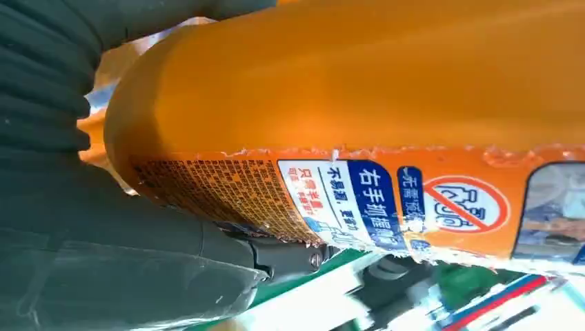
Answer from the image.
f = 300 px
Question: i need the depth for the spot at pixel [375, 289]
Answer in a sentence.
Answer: The depth is 72.8 cm.

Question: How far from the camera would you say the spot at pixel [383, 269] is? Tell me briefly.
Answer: Roughly 70.5 cm from the viewpoint.

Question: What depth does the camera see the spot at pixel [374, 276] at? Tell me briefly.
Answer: About 71.5 cm.

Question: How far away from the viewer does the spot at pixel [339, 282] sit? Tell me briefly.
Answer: 70.4 cm from the camera.

